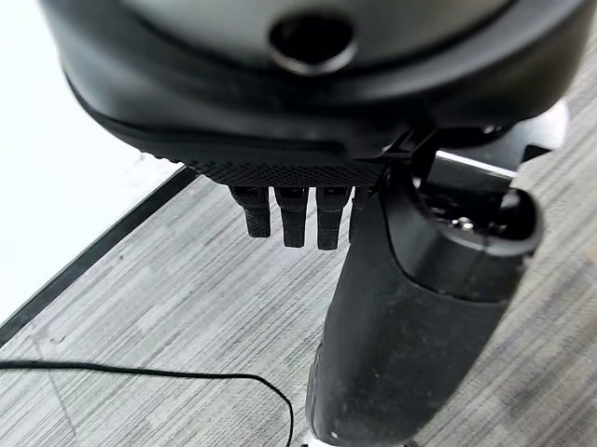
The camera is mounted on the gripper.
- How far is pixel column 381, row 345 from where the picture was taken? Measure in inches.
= 2.6
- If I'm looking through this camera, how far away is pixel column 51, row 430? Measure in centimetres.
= 64.5
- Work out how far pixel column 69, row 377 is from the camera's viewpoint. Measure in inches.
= 26.4
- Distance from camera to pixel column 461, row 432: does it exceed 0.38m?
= yep
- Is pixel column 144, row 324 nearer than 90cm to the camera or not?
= yep
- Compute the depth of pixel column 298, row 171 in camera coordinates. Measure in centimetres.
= 7.7
